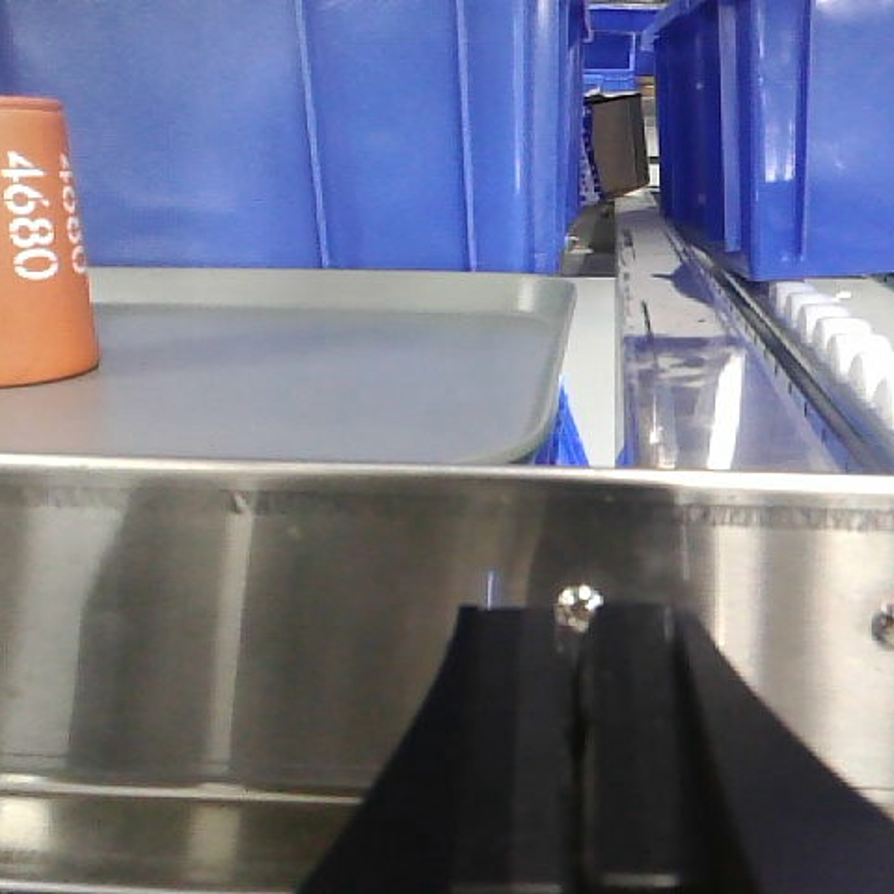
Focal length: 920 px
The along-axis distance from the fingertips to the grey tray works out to 199 millimetres.
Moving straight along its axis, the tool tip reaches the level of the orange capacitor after 169 millimetres.
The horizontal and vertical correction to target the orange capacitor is 154 millimetres to the left and 22 millimetres up.
